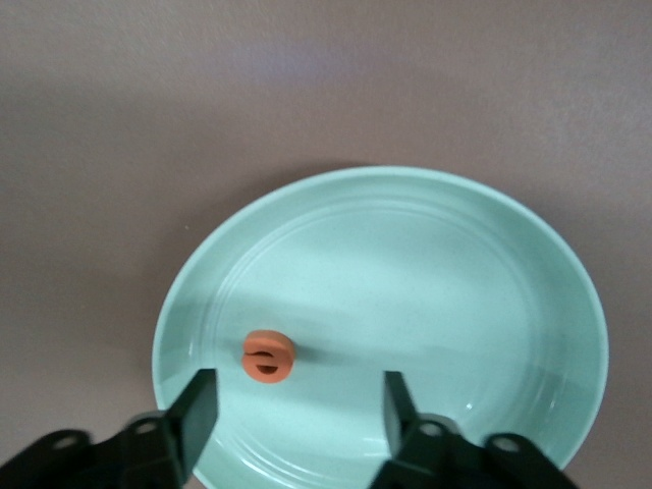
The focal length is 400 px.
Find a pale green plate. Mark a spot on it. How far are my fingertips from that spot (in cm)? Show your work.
Where the fingertips would meet: at (302, 389), depth ≈ 16.4 cm
Pale green plate: at (418, 272), depth ≈ 17.9 cm
Forward = object depth − fingertip depth = 17.9 − 16.4 = 1.5 cm
Right of the fingertips ≈ 5.2 cm
Down from the fingertips ≈ -4.8 cm
Straight-line distance = √(forward² + right² + down²) = √(1.5² + 5.2² + (-4.8)²) = 7.2 cm
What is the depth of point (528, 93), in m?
0.160
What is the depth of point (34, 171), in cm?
17.2
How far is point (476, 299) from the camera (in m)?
0.182
